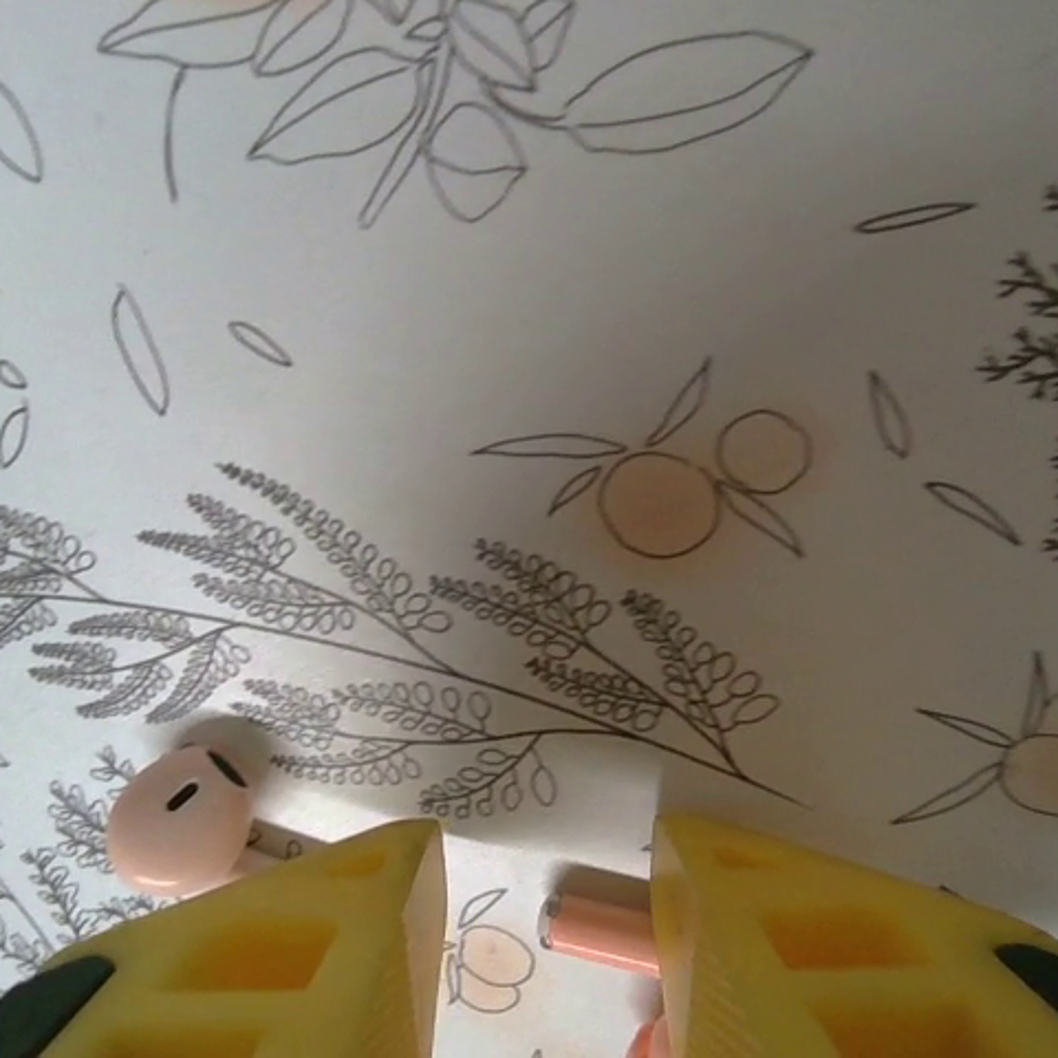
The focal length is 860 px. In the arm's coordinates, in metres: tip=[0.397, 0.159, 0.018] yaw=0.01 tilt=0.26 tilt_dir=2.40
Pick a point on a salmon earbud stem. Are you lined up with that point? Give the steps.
Salmon earbud stem: pixel (598, 922)
Going straight down, the gripper lands at: (554, 834)
Offset right in the picture ≈ 0.006 m
Offset up in the picture ≈ -0.010 m
Picture right, in the arm's axes = (cos(yaw), sin(yaw)) = (cos(0.01), sin(0.01)) = (1.000, 0.010)
Picture up, in the arm's axes = (-sin(yaw), cos(yaw)) = (-0.010, 1.000)
Move = offset right × picture right + offset up × picture up = 0.006 × (1.000, 0.010) + (-0.010) × (-0.010, 1.000) = (0.006, -0.010) m
Goal = tip + move = (0.397, 0.159) + (0.006, -0.010) = (0.403, 0.149) m
Length of the move = √(0.006² + (-0.010)²) = 0.012 m
Lined up (within 0.02 m)? 0.012 < 0.02, so yes
